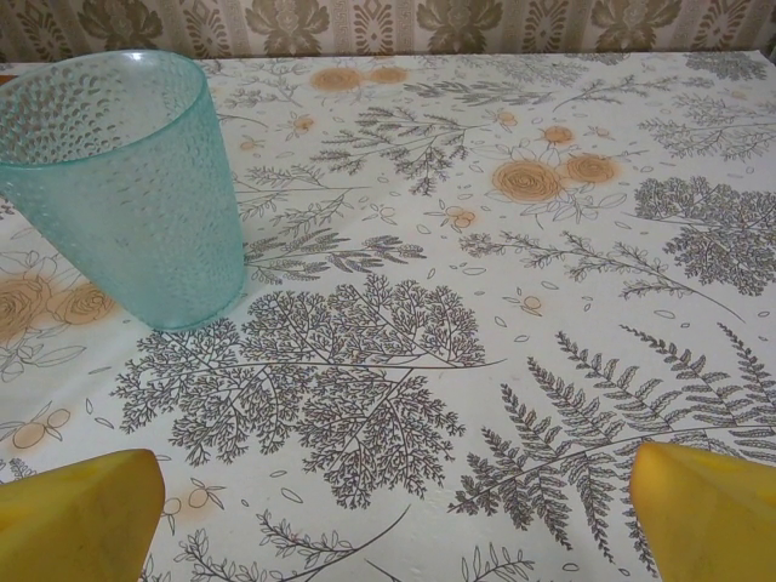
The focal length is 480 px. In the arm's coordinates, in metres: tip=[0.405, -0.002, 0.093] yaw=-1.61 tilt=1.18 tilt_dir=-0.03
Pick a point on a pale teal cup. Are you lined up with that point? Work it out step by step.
Pale teal cup: at (114, 166)
Spot straight below the gripper: (403, 566)
Error right in the picture: about -0.080 m
Error up in the picture: about 0.083 m
Picture right, in the arm's axes = (cos(yaw), sin(yaw)) = (cos(-1.61), sin(-1.61)) = (-0.039, -0.999)
Picture up, in the arm's axes = (-sin(yaw), cos(yaw)) = (0.999, -0.039)
Move = error right * picture right + error up * picture up = -0.080 * (-0.039, -0.999) + 0.083 * (0.999, -0.039) = (0.086, 0.077) m
Goal = tip + move = (0.405, -0.002) + (0.086, 0.077) = (0.491, 0.075) m
Length of the move = sqrt(0.086^2 + 0.077^2) = 0.115 m
Lined up (within 0.02 m)? 0.115 >= 0.02, so no
